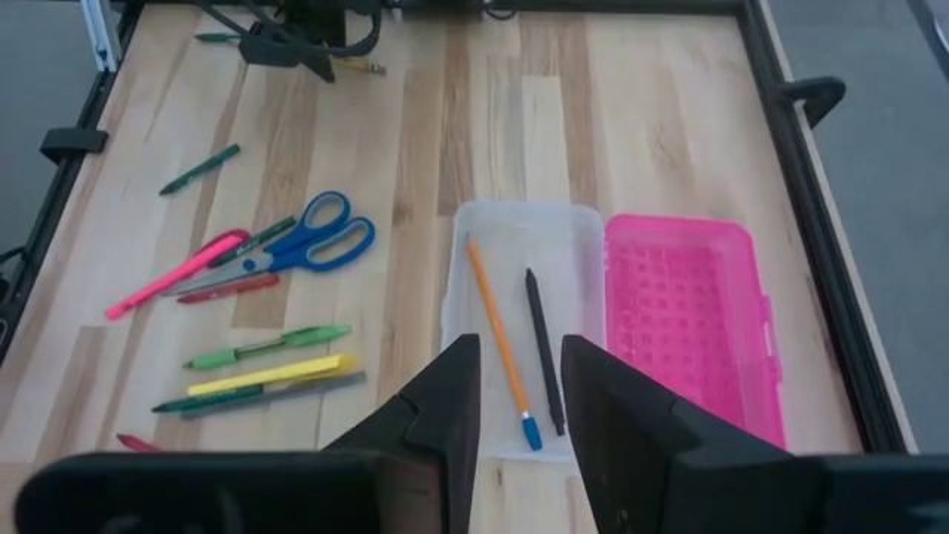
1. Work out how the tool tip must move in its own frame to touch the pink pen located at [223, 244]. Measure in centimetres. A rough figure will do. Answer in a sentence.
In the gripper frame, the offset from the fingertips to the pink pen located at [223, 244] is 24 cm left, 8 cm down and 33 cm forward.
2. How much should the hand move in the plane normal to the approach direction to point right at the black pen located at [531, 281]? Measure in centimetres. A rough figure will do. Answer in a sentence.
The in-plane displacement from the gripper axis to the black pen located at [531, 281] amounts to 4 cm right and 11 cm down.
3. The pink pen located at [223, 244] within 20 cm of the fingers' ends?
No.
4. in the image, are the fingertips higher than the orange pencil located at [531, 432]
Yes.
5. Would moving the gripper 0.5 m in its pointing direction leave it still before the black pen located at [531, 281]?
No.
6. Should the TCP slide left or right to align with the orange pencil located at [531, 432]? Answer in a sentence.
To center on the orange pencil located at [531, 432], the arm must translate right.
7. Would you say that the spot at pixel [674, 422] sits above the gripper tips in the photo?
No.
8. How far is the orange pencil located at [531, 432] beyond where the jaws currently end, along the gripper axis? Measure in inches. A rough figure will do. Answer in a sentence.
The gripper's remaining advance to be level with the orange pencil located at [531, 432] is 8 in.
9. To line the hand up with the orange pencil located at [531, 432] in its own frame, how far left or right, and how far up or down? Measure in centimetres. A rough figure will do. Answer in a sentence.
The in-plane displacement from the gripper axis to the orange pencil located at [531, 432] amounts to 3 cm right and 20 cm down.
